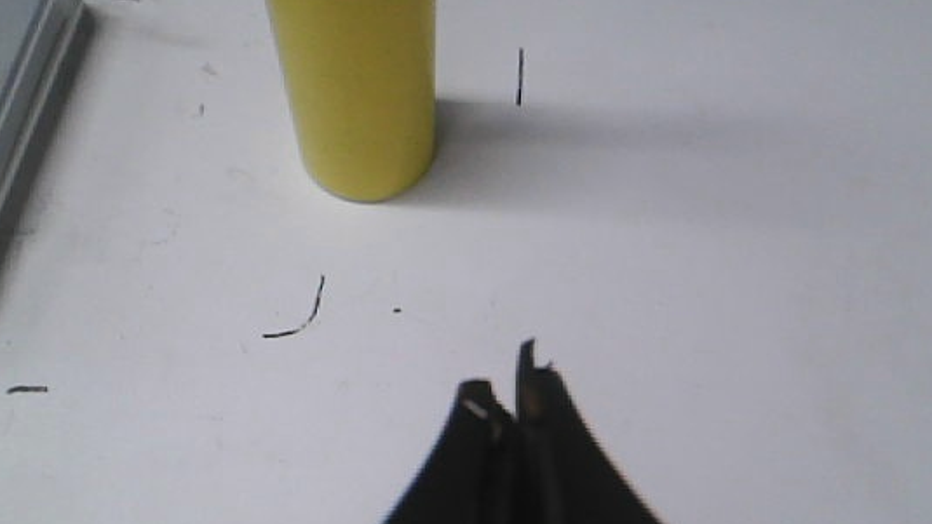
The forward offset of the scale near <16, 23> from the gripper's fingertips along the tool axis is 12 in.
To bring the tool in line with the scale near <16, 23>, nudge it left.
